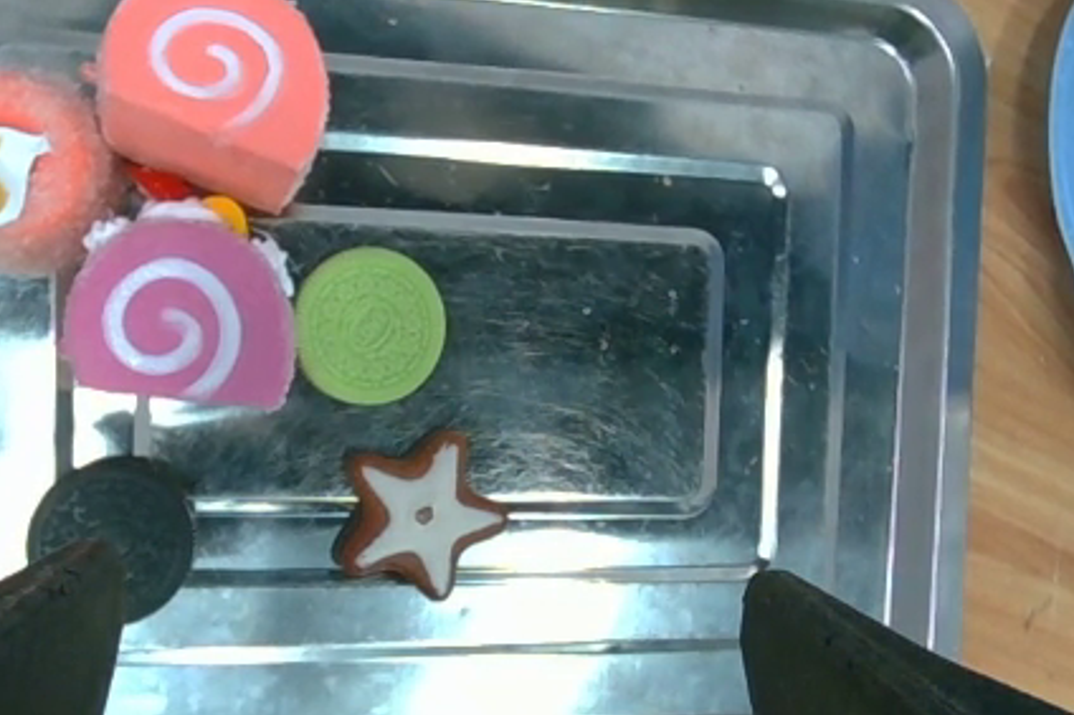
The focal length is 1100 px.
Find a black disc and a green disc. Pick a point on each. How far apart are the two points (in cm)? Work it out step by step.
Black disc: pixel (120, 500), depth ≈ 29.9 cm
Green disc: pixel (366, 302), depth ≈ 31.5 cm
Difference in the image plane ≈ 8.7 cm
Depth difference = 31.5 − 29.9 = 1.6 cm
Distance = √(difference in the image plane² + depth difference²) = √(8.7² + 1.6²) = 8.8 cm
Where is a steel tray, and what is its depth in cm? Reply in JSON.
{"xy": [657, 133], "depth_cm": 34.0}
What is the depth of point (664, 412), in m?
0.35
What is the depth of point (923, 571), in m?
0.36
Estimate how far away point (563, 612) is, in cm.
34.2
